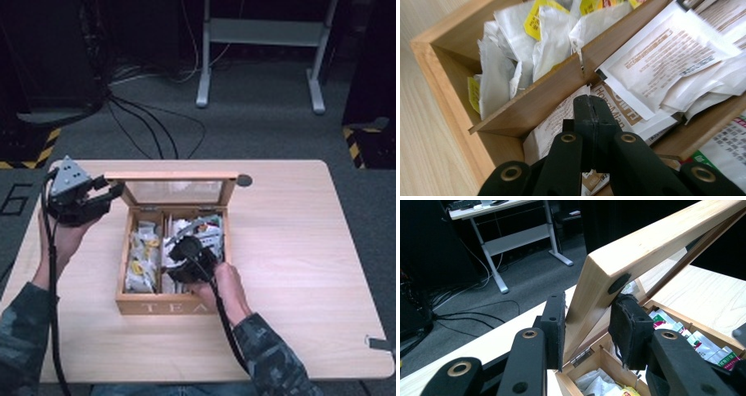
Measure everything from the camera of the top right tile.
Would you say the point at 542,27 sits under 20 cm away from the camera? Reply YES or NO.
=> YES
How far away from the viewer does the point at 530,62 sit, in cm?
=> Estimated at 12.5 cm.
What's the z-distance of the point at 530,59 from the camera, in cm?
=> Around 12.7 cm.
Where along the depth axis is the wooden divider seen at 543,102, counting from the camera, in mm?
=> Its depth is about 117 mm.
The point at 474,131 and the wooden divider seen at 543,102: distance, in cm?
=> ~4.3 cm
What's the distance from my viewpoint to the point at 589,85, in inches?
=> Roughly 5.5 in.
